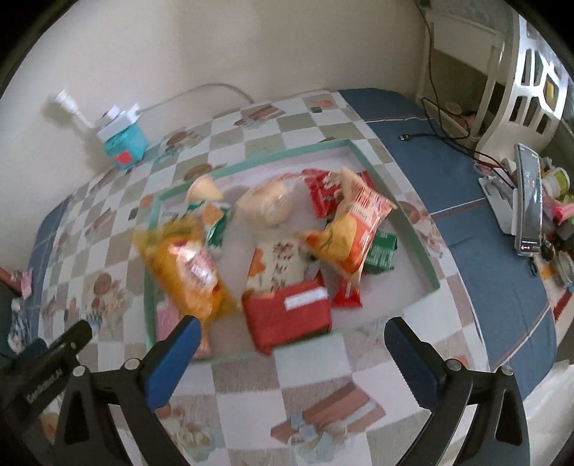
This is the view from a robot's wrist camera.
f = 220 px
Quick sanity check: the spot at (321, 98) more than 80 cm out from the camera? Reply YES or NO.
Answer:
NO.
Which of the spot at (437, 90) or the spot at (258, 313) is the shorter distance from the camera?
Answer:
The spot at (258, 313).
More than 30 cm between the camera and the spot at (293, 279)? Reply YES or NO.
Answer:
NO.
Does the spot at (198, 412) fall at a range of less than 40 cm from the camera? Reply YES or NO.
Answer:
YES.
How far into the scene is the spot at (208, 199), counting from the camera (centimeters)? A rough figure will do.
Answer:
25 cm.
